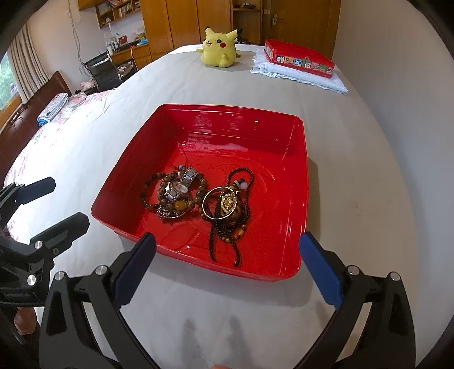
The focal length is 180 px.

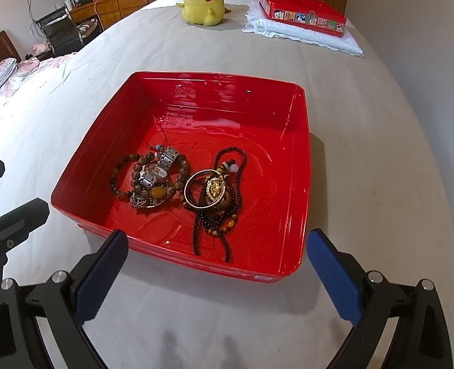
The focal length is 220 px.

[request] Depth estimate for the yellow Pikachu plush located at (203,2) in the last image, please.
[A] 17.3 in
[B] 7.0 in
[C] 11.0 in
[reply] [A]
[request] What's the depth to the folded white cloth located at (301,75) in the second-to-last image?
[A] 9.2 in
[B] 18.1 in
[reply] [B]
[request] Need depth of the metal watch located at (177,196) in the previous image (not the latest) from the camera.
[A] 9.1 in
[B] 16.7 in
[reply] [A]
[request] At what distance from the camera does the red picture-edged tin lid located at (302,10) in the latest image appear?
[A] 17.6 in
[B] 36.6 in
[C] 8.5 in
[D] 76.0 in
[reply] [A]
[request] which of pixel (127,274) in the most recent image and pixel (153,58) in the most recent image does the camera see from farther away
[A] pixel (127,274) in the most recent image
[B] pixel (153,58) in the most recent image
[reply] [B]
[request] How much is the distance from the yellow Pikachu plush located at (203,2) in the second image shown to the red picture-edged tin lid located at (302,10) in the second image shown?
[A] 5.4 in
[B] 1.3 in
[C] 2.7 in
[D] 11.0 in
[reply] [D]
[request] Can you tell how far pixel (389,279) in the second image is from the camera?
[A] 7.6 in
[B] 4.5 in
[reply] [A]
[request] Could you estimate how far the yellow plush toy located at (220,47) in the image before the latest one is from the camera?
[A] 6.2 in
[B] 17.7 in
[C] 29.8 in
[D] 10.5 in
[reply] [B]
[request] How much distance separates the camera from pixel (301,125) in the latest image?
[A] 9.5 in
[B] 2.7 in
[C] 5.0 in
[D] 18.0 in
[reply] [A]
